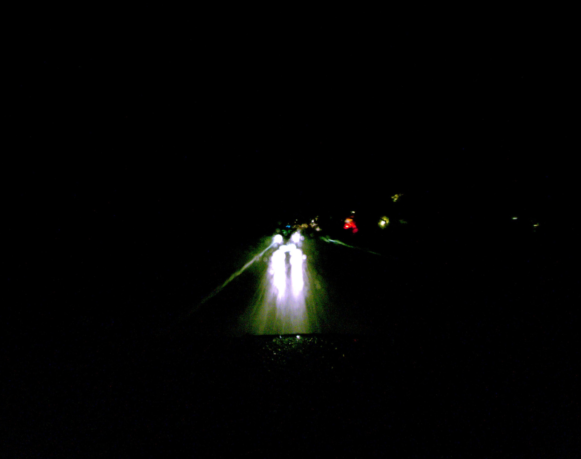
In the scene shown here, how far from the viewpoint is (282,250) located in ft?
53.2

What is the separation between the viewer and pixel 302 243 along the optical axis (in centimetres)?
2227

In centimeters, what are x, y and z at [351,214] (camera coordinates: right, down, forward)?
(531, -156, 1809)

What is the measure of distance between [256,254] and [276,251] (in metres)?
2.65

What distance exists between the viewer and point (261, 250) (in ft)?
50.7

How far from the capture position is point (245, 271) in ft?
27.5

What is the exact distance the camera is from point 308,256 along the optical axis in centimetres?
1209

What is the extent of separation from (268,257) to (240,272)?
461cm

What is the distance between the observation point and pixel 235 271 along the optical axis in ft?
24.8

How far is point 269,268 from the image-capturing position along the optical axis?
28.8 feet

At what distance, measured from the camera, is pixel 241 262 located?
9.78 m

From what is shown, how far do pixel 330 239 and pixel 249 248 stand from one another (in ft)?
38.6

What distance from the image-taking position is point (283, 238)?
1627 centimetres

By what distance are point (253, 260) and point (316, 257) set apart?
137 inches

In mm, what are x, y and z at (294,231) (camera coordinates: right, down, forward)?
(247, -5, 19197)

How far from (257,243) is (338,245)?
7.59m

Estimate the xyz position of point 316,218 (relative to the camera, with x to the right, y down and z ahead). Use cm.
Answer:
(704, -392, 5872)

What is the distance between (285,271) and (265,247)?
9595 mm
